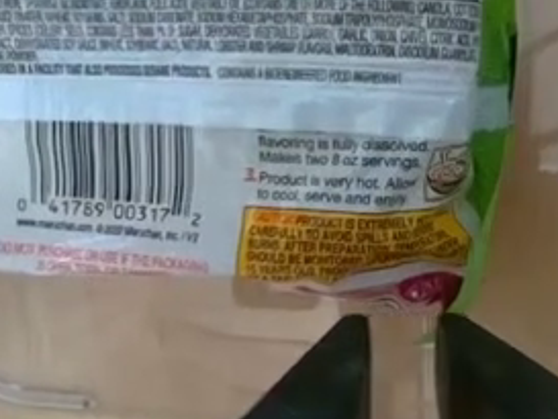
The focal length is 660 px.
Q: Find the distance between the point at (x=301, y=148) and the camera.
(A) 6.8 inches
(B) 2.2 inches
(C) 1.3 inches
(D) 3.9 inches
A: (D) 3.9 inches
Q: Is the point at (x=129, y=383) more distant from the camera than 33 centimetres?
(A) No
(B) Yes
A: (A) No
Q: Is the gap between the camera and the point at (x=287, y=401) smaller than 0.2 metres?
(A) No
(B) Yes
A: (B) Yes
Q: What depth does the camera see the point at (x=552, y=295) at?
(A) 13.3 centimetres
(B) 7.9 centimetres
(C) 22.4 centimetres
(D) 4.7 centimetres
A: (A) 13.3 centimetres
